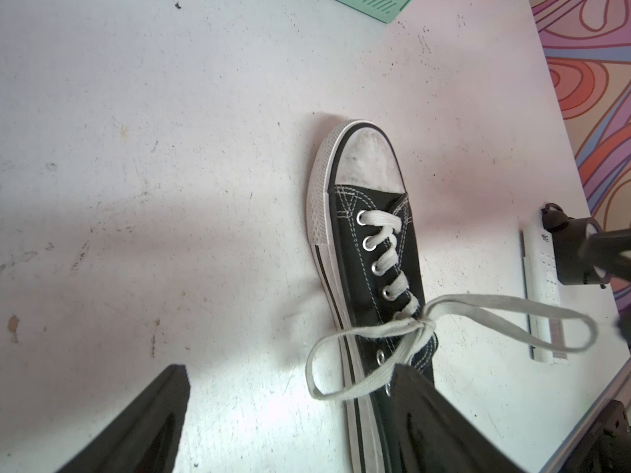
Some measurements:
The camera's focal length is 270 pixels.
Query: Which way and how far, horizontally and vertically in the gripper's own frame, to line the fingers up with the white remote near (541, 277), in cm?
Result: Right 29.9 centimeters / down 10.3 centimeters
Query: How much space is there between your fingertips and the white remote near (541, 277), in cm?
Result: Approx. 37.2 centimeters
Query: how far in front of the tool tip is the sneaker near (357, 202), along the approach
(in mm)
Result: Approx. 102 millimeters
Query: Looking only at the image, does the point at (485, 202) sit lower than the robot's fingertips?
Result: No
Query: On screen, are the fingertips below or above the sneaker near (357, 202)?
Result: Below
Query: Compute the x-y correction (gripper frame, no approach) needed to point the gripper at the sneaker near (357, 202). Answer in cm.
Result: Right 4.5 centimeters / up 2.3 centimeters
